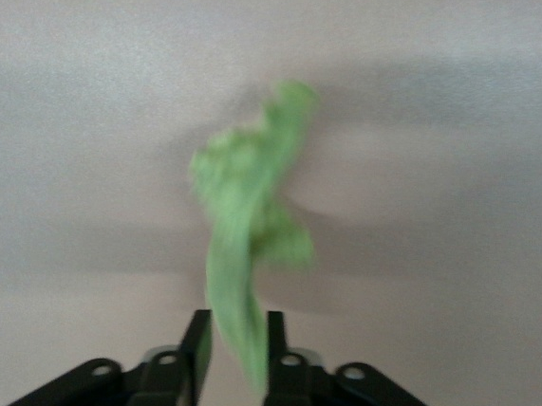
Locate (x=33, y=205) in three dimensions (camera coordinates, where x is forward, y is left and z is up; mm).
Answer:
(226, 149, -2)

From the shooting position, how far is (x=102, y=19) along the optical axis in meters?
0.193

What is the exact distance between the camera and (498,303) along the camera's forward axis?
0.788 feet

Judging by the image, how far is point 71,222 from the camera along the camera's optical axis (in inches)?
9.00

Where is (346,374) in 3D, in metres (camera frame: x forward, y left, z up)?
(0.110, -0.023, -0.051)

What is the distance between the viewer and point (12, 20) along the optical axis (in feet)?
0.636

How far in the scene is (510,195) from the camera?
21.9cm

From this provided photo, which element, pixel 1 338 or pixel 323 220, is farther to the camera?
pixel 1 338

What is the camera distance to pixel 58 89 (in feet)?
0.670

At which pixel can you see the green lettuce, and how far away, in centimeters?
[250,210], 17.7 centimeters

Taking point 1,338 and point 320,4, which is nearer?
point 320,4

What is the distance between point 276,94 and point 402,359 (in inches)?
7.74

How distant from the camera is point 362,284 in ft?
0.780

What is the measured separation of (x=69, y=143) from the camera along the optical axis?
0.213 meters

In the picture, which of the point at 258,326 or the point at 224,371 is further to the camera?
the point at 224,371

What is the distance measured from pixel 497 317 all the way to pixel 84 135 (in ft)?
0.933

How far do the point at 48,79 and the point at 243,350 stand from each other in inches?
7.14

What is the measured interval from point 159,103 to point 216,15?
0.185 feet
